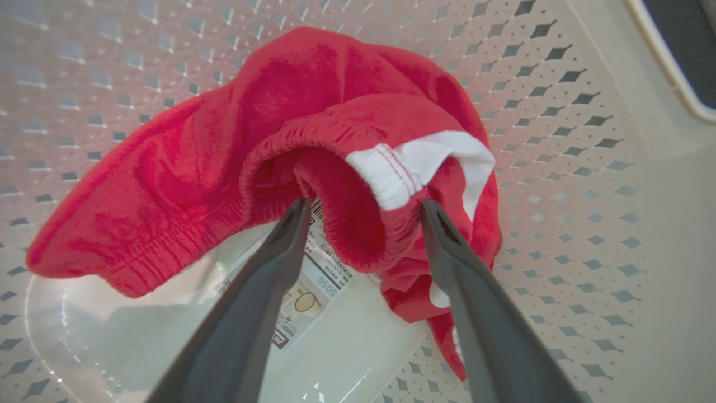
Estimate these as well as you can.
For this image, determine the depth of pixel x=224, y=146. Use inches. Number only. 5.0
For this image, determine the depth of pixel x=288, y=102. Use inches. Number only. 5.1
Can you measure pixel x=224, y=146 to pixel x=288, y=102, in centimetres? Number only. 3.7
